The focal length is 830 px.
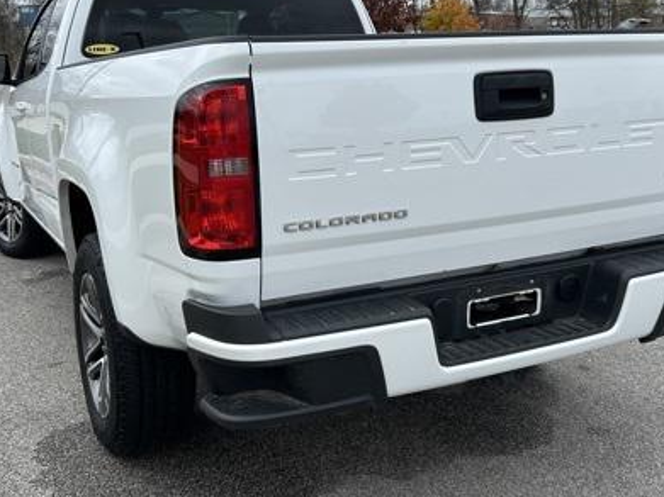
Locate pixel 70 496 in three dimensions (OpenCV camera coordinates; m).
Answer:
(-0.90, 0.85, 2.90)

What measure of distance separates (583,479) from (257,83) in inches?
70.9

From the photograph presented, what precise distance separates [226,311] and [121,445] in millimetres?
1003

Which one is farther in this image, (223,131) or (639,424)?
(639,424)

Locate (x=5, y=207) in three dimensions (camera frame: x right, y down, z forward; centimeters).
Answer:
(-237, -30, 603)

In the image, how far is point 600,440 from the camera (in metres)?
3.19

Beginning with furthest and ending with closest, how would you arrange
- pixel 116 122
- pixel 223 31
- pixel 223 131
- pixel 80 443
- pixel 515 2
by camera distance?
pixel 515 2, pixel 223 31, pixel 80 443, pixel 116 122, pixel 223 131

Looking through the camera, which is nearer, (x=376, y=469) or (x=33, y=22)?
(x=376, y=469)

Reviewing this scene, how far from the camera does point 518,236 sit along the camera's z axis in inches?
105

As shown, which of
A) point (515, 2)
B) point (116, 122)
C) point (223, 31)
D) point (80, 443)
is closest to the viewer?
point (116, 122)

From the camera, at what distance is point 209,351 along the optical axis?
2.30m

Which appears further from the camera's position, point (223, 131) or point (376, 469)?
point (376, 469)

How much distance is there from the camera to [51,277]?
5.53 meters

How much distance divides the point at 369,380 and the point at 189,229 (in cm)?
65

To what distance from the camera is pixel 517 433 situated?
3.26 m

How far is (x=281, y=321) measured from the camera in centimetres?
233

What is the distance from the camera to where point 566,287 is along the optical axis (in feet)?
9.08

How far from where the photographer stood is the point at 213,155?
2195mm

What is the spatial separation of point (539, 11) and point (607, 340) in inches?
2205

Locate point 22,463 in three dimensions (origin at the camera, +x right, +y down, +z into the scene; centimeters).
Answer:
(-115, 80, 313)

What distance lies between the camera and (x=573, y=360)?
395 cm

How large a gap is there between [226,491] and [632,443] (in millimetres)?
1522

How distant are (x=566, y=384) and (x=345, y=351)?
178 cm
